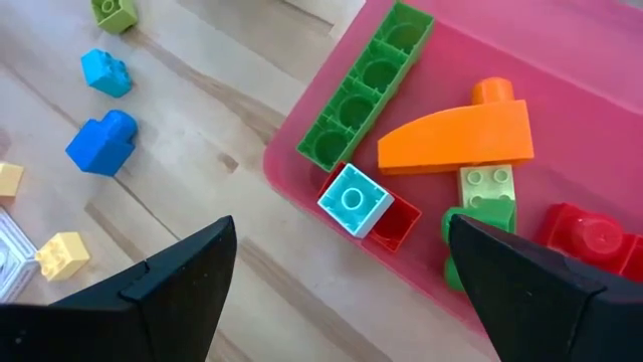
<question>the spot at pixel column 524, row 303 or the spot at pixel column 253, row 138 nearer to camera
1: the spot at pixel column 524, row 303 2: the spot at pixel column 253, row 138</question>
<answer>1</answer>
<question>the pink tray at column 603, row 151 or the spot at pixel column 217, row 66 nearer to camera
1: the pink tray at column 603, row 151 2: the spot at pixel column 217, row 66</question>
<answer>1</answer>
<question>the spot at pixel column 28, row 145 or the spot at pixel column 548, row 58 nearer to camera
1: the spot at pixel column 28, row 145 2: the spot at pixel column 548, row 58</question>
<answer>2</answer>
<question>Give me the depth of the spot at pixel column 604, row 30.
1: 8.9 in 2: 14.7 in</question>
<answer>1</answer>
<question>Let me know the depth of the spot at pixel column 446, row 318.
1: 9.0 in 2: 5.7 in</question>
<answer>1</answer>
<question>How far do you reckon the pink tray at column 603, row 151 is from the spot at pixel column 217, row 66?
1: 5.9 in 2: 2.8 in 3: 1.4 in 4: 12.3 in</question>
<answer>4</answer>
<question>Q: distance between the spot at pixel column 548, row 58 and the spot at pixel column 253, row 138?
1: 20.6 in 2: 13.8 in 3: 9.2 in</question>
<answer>3</answer>
